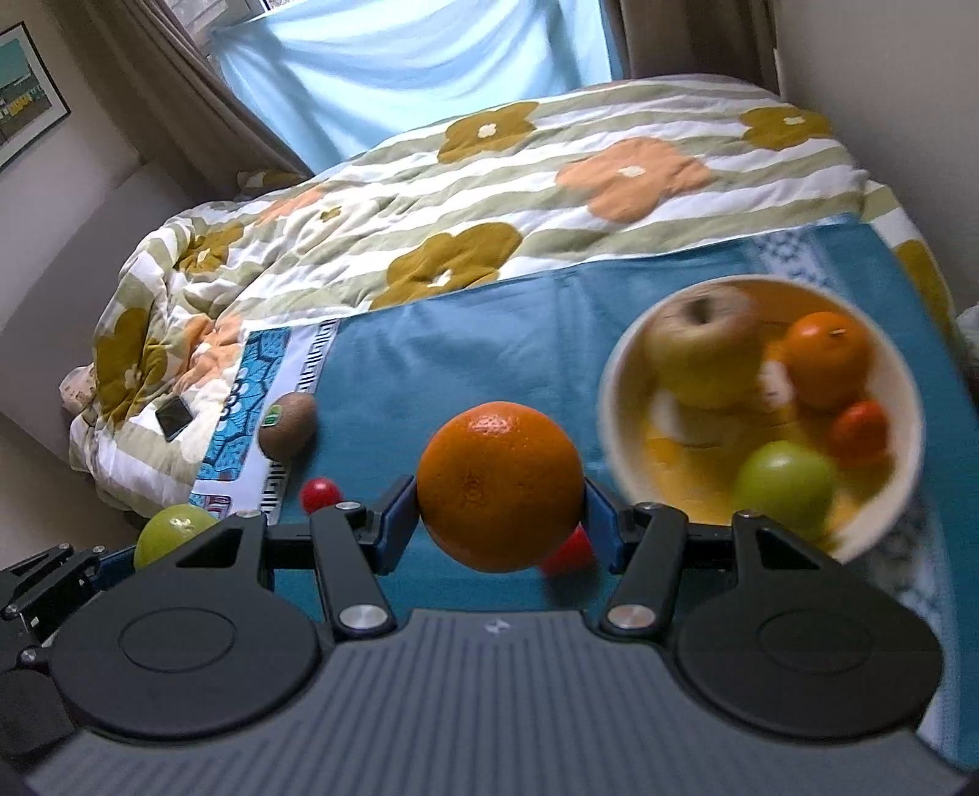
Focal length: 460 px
Reading the objects left to right like words in a sentence, does the green apple near (787, 482) come before or after the large orange near (501, 479)?

after

To increase the gap between the green apple near (787, 482) and the large orange near (501, 479) by moving only the green apple near (787, 482), do I sweep it left or right in the image?

right

Suppose a cable pulls the green apple near (787, 482) and the large orange near (501, 479) toward the lens at the same speed. Does the green apple near (787, 482) arrive first?

no

